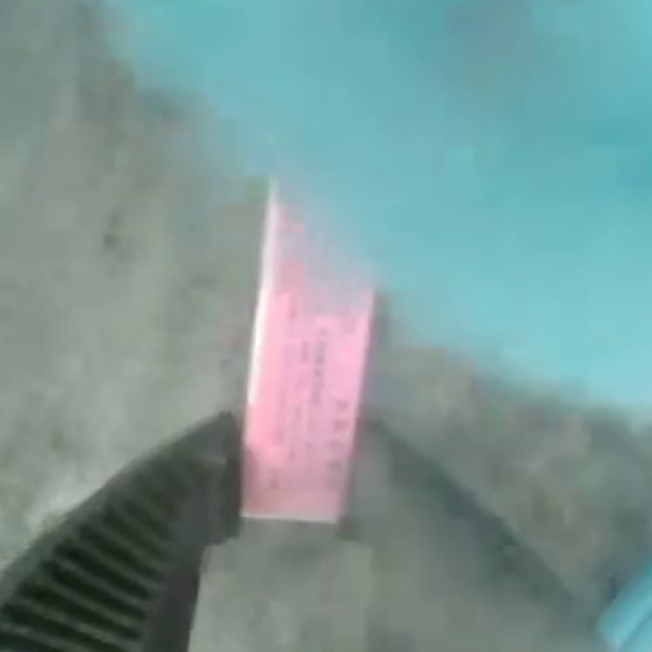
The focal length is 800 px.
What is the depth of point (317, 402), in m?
0.117
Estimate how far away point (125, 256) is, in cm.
11.7
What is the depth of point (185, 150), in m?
0.116
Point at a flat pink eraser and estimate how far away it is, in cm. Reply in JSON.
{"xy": [308, 373], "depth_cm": 11.6}
